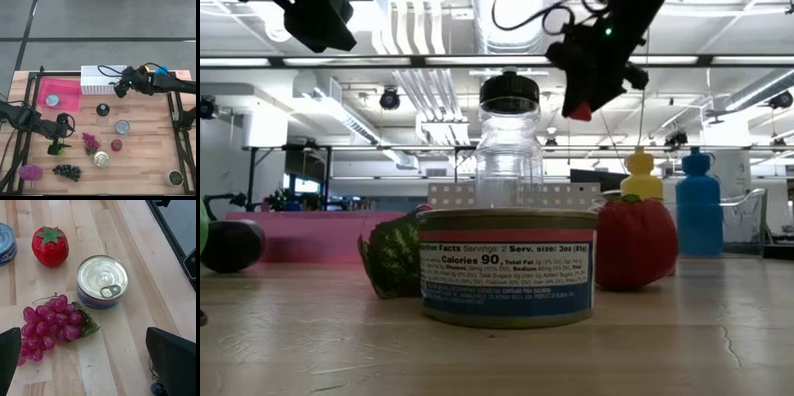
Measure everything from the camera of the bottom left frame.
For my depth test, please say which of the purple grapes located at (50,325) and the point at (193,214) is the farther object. point at (193,214)
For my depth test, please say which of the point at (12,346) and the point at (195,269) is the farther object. point at (195,269)
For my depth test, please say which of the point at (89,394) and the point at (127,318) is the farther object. point at (127,318)
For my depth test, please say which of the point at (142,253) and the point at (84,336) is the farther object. point at (142,253)
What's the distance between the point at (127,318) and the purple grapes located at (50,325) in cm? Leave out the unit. 13.2
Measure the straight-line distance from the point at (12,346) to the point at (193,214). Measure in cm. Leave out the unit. 210.1
